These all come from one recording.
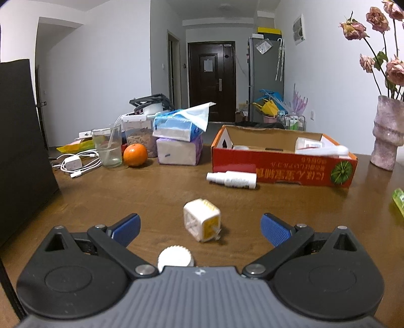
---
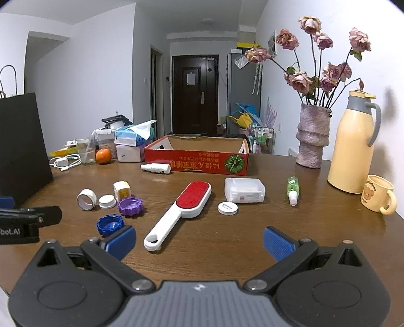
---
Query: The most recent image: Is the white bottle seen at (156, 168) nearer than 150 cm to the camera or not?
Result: Yep.
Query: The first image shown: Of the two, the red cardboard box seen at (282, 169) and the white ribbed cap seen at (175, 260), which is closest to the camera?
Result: The white ribbed cap.
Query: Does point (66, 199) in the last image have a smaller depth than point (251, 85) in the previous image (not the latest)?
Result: Yep.
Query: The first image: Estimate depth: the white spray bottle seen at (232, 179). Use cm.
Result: 35.5 cm.
